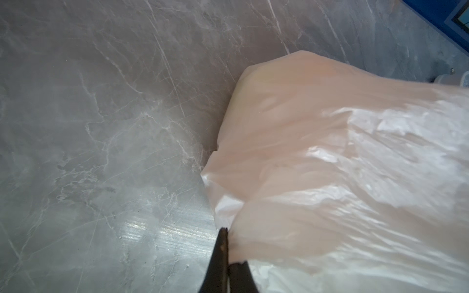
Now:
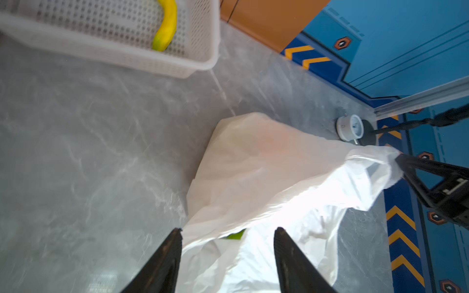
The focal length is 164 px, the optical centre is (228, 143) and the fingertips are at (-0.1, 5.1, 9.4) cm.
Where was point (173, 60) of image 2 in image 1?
out of view
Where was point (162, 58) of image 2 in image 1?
out of view
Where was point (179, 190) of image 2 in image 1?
[210, 147]
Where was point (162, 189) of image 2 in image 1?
[191, 144]
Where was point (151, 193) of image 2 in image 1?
[177, 146]
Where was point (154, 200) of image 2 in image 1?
[181, 155]
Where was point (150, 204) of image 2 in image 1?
[176, 159]
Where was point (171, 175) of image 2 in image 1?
[202, 127]
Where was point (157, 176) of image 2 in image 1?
[185, 127]
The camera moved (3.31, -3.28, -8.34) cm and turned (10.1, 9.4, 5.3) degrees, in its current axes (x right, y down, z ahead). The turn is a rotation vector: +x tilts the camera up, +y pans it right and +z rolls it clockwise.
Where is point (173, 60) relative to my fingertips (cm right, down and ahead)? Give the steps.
Match in image 1: out of view, so can't triangulate
Depth by eye ≈ 27.1 cm
Right of the camera ≈ -9.1 cm
Down from the camera ≈ -12.8 cm
From the fingertips = (right, down, depth) − fingertips = (-9.1, -12.8, 27.1) − (-0.1, 5.1, 9.4) = (-9.0, -17.9, 17.7) cm
Would the fingertips close on that exact spot? no
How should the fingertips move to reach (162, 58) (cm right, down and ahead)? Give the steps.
Match in image 1: out of view, so can't triangulate
Depth by eye ≈ 26.3 cm
Right of the camera ≈ -10.7 cm
Down from the camera ≈ -12.8 cm
From the fingertips = (right, down, depth) − fingertips = (-10.7, -12.8, 26.3) − (-0.1, 5.1, 9.4) = (-10.6, -17.9, 16.9) cm
Would the fingertips close on that exact spot? no
